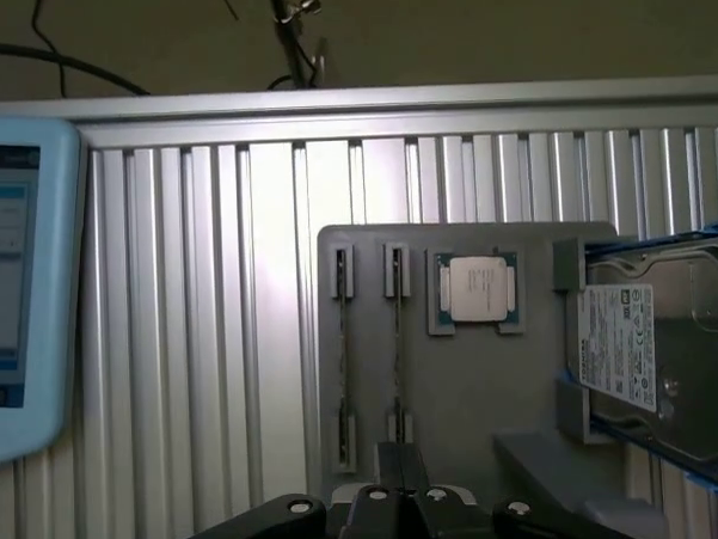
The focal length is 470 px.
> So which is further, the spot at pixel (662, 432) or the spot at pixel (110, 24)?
The spot at pixel (110, 24).
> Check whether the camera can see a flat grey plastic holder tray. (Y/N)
Y.
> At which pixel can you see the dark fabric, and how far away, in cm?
The camera can't see the dark fabric from here.
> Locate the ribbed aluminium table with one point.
(195, 348)
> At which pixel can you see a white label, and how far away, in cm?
(648, 360), 22.6 cm
